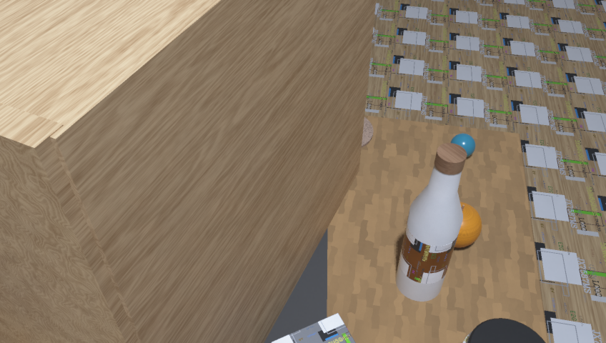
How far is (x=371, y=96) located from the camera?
7.400 ft

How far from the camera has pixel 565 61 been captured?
8.004ft

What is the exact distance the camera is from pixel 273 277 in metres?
0.610

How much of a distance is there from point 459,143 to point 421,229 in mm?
301

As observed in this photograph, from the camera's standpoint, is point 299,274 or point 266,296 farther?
point 299,274

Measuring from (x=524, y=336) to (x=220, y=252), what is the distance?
30.3 cm

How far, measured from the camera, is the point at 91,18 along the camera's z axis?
0.320m

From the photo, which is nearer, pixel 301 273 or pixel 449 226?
pixel 449 226

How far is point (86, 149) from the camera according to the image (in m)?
0.264

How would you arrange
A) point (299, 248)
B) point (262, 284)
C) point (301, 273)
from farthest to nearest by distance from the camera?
point (301, 273)
point (299, 248)
point (262, 284)

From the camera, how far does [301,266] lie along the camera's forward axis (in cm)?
71.2

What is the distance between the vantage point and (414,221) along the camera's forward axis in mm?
610

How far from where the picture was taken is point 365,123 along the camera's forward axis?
94.2cm

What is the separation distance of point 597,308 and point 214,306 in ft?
4.707

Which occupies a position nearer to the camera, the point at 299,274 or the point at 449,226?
the point at 449,226

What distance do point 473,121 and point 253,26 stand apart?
1.895m

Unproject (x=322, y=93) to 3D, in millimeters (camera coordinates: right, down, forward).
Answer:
(21, -82, 577)

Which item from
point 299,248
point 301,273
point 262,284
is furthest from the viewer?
point 301,273

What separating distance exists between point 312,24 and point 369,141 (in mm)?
442

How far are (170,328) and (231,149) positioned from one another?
142 millimetres

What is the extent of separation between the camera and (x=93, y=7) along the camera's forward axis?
0.330 meters

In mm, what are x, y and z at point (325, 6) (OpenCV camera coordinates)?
(21, -154, 508)

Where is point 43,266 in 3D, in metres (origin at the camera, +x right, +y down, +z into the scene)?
(-0.158, 0.058, 0.332)
